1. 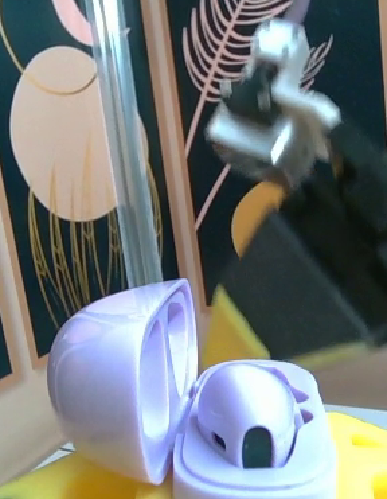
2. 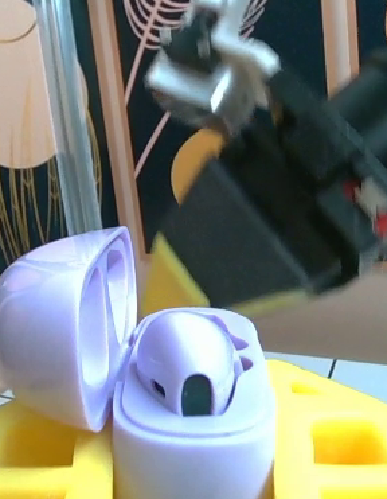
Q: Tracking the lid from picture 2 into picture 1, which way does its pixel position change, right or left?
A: right
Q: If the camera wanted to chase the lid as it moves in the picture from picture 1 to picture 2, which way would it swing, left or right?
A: left
